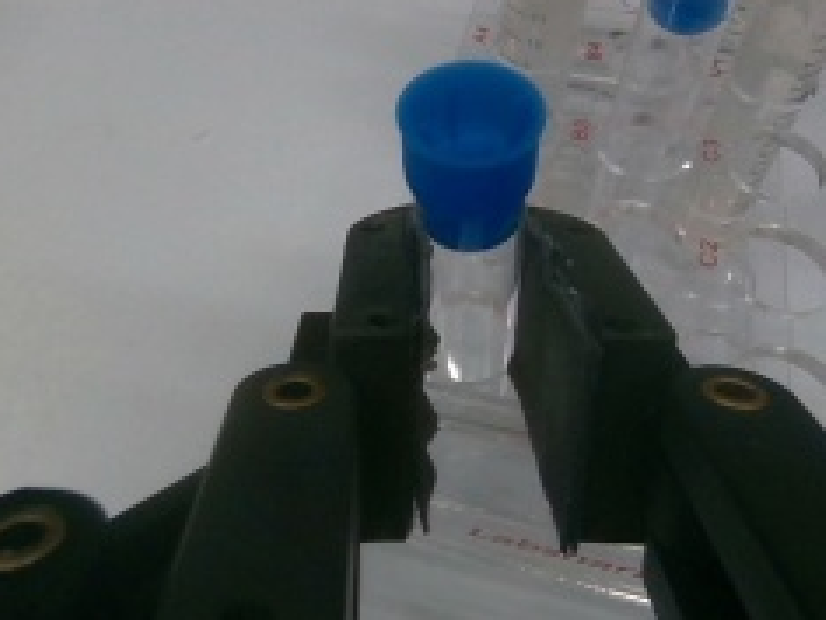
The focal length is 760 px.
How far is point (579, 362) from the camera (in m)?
0.08
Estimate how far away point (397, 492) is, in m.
0.08
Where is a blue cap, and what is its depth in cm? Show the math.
Location: (470, 110)
Edges: (404, 155), (537, 155)
Apparent size = 537 - 404 = 133 px
Actual size ≈ 1.3 cm
Distance = focal length × actual size / apparent size = 760 × 1.3 / 133 = 7.4 cm
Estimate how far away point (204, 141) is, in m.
0.24
